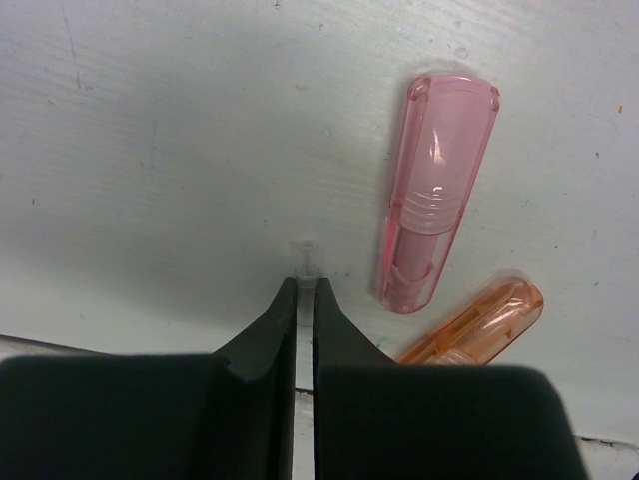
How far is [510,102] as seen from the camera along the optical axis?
124 millimetres

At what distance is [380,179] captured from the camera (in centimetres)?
13.3

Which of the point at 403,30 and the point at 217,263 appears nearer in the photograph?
the point at 403,30

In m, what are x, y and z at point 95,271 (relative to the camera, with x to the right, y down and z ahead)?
(-0.086, 0.011, 0.144)

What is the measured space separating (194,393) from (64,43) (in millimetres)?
123

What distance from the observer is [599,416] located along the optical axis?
0.193 m

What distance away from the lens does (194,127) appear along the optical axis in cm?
12.3

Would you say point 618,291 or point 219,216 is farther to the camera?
point 618,291

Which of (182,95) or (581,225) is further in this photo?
(581,225)

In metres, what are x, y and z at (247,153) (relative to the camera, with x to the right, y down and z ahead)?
(-0.026, -0.029, 0.127)

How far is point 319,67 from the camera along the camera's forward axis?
11.7 cm

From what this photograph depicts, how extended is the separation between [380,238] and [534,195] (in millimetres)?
57

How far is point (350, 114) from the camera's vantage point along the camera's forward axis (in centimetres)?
12.3

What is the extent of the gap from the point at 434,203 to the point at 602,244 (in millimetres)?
74

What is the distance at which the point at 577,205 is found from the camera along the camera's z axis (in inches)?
5.56

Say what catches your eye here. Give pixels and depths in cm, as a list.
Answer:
- orange cap (474, 324): 15.5 cm
- pink cap (436, 191): 13.2 cm

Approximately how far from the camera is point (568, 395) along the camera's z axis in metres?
0.186

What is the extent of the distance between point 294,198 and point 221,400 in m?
0.101
